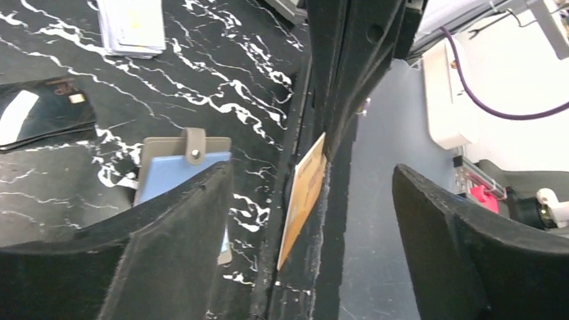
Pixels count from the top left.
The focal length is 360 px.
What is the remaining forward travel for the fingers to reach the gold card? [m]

0.027 metres

